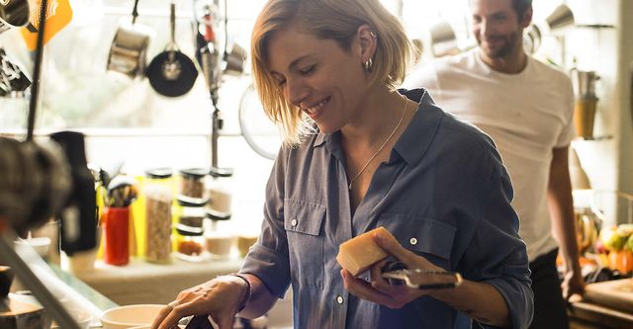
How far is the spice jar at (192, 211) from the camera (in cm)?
328.3
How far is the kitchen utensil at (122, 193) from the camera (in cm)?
301.8
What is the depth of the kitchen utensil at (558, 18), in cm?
408.2
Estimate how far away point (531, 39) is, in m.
4.098
